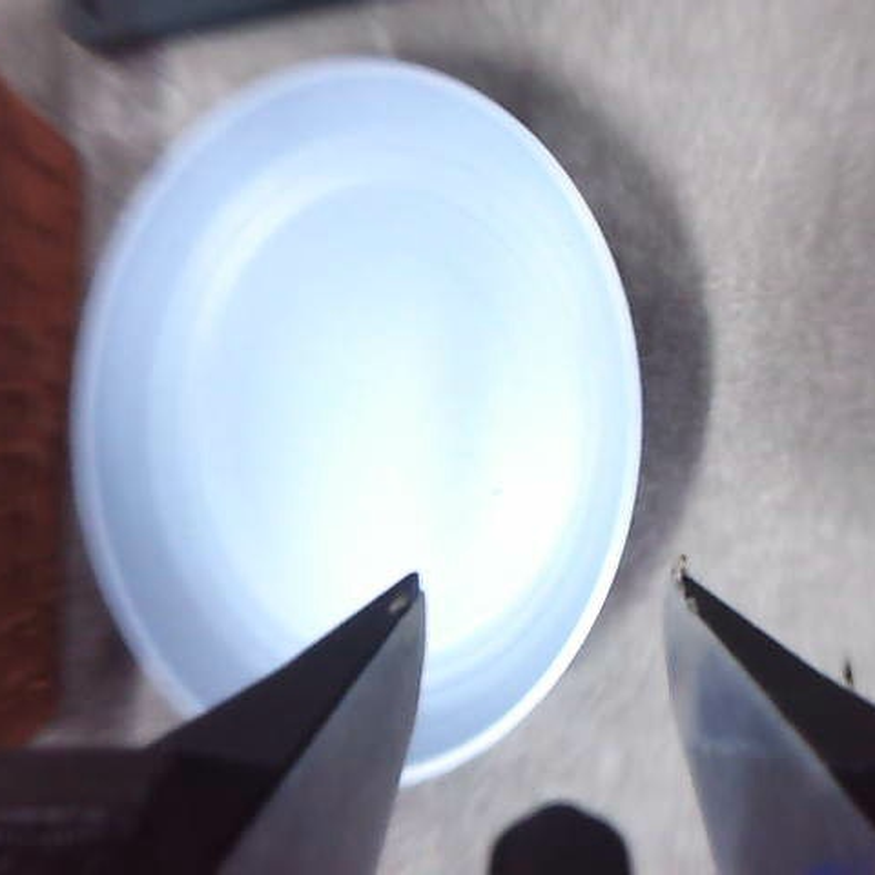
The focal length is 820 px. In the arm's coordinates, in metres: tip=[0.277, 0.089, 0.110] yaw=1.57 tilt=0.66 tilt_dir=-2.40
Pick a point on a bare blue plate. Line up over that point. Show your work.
Bare blue plate: pixel (341, 391)
Spot straight below the gripper: (724, 587)
Gap right in the picture ≈ -0.124 m
Gap up in the picture ≈ 0.057 m
Picture right, in the arm's axes = (cos(yaw), sin(yaw)) = (cos(1.57), sin(1.57)) = (0.001, 1.000)
Picture up, in the arm's axes = (-sin(yaw), cos(yaw)) = (-1.000, 0.001)
Move = gap right * picture right + gap up * picture up = -0.124 * (0.001, 1.000) + 0.057 * (-1.000, 0.001) = (-0.057, -0.124) m
Goal = tip + move = (0.277, 0.089) + (-0.057, -0.124) = (0.220, -0.035) m
Distance to move = sqrt((-0.057)^2 + (-0.124)^2) = 0.136 m
Lined up before moving (within 0.02 m)? 0.136 >= 0.02, so no
